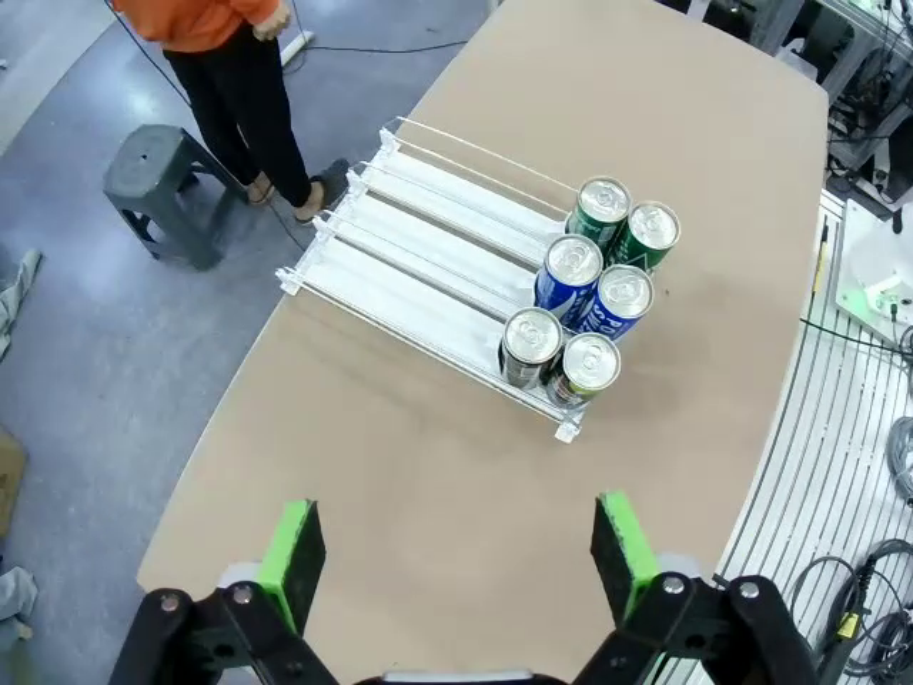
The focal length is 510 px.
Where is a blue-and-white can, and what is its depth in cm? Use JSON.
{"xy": [568, 274], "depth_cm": 44.0}
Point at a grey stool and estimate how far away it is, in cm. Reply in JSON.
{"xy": [157, 163], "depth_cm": 124.5}
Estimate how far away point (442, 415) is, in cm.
55.1
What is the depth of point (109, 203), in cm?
171.5
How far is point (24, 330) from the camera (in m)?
1.567
